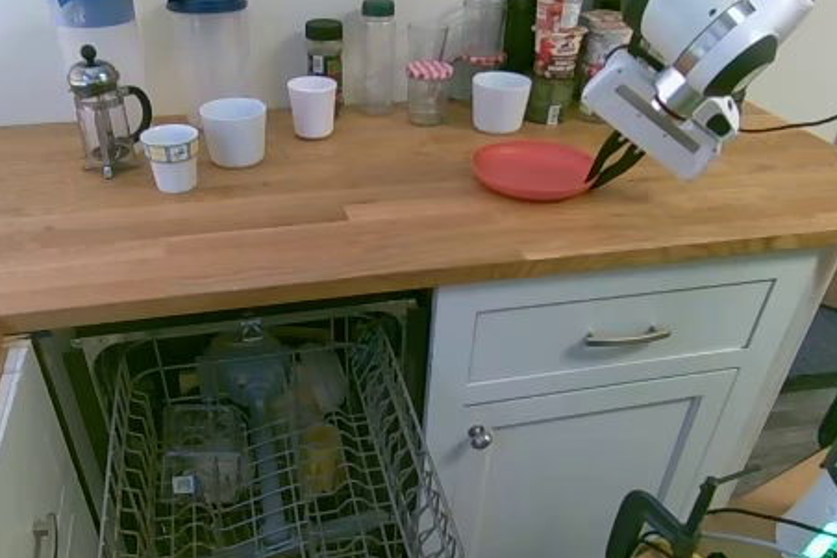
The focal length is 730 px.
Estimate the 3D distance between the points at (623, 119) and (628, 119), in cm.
0.7
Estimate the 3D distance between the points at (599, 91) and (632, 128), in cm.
6.9
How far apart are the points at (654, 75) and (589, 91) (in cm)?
8.0
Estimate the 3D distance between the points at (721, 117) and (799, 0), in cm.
14.9
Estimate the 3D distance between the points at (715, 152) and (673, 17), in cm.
22.8
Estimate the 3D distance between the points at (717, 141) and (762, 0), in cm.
19.2
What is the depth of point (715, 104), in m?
0.907
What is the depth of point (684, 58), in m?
0.810
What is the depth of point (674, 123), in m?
0.961
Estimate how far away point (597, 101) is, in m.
0.977
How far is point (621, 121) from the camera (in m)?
0.983
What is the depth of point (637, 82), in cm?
94.2
